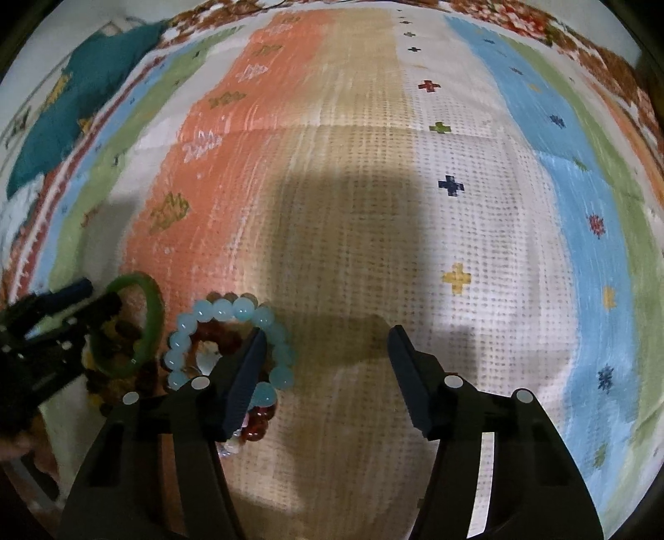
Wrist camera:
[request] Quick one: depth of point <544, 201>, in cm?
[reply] 12.3
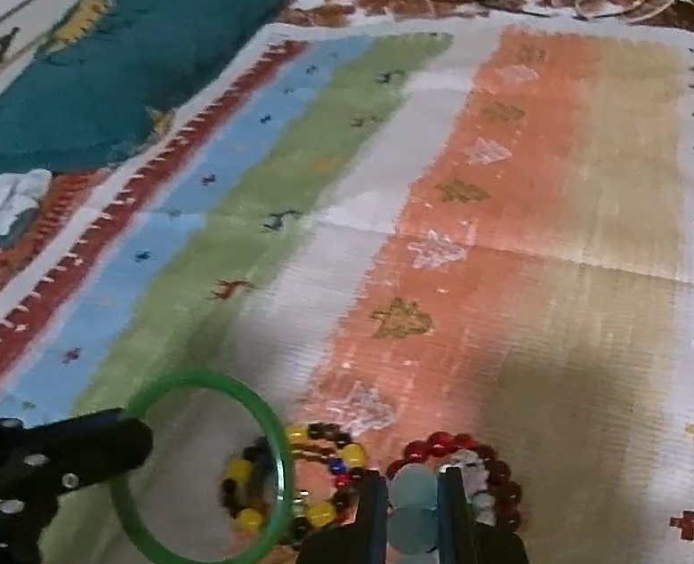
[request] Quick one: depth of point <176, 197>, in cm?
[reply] 54.8
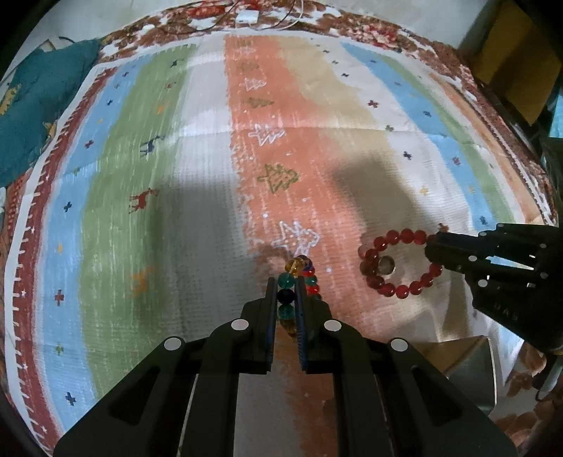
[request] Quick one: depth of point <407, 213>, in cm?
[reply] 22.0
